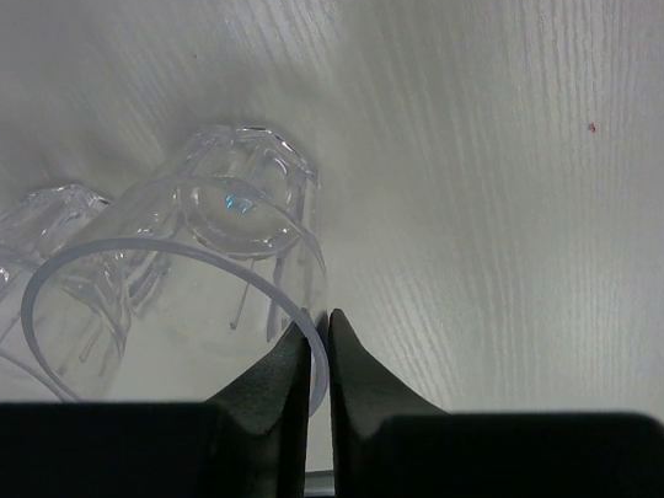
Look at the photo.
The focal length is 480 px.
(1) I need the depth offset of the surface at column 230, row 68 relative to the surface at column 242, row 384, please. (Unit: inches)
Solution: 3.2 inches.
(2) how much further is the surface at column 662, row 412 than the surface at column 467, row 142 from the cam
(Unit: inches)
Solution: 3.2 inches.
(3) Which is farther away in this picture, the surface at column 616, row 349 or the surface at column 268, row 144?
Solution: The surface at column 616, row 349.
(4) What is the distance between the camera and the surface at column 614, row 65? (Unit: inches)
Solution: 6.3 inches.
